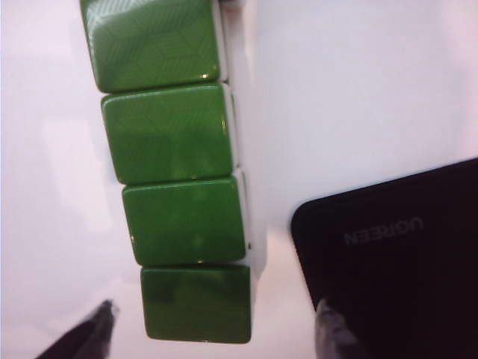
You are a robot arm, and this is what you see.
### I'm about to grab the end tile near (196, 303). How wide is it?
4.2cm

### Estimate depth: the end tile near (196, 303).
13.3cm

